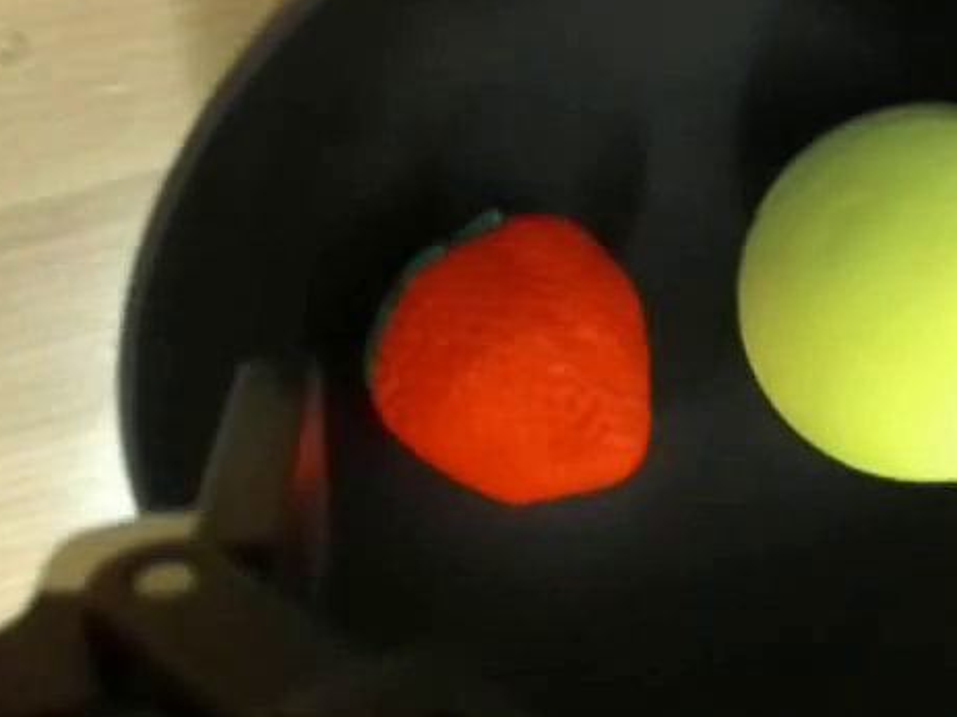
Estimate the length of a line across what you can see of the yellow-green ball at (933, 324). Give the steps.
Physical span ≈ 5.5 cm
Opposite edges: (933, 106), (933, 480)
Span in the image = 480 − 106 = 374 px
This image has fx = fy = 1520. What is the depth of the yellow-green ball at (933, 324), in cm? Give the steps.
Depth = focal length × physical span ÷ span in the image = 1520 × 5.5 ÷ 374 = 22.4 cm
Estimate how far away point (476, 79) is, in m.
0.24
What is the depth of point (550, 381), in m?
0.22
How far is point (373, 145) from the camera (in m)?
0.24
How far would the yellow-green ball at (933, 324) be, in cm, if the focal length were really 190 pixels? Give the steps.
Depth = focal length × physical span ÷ span in the image = 190 × 5.5 ÷ 374 = 2.8 cm
